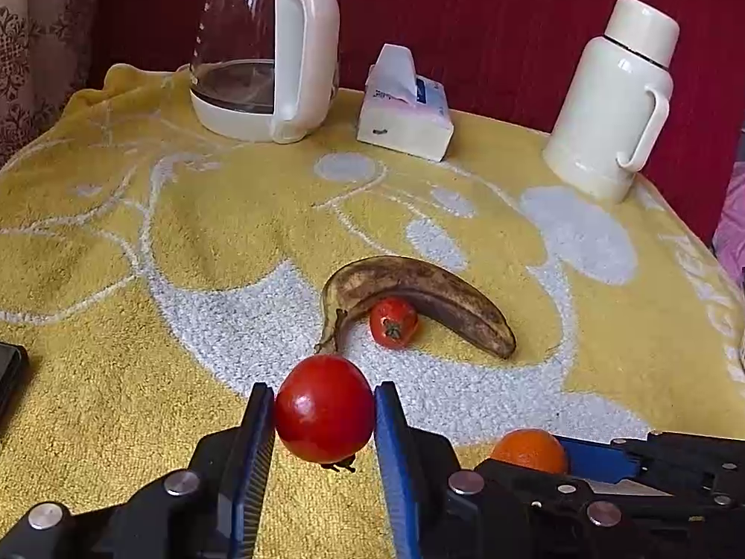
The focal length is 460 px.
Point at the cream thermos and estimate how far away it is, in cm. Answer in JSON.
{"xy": [614, 100], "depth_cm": 40.5}
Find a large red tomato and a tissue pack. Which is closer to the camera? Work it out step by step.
Large red tomato: at (323, 419), depth ≈ 10.6 cm
Tissue pack: at (406, 106), depth ≈ 42.0 cm
Comparison: 10.6 < 42.0
Closer to the camera: large red tomato
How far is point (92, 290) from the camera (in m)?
0.246
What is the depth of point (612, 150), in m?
0.433
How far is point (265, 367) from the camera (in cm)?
23.2
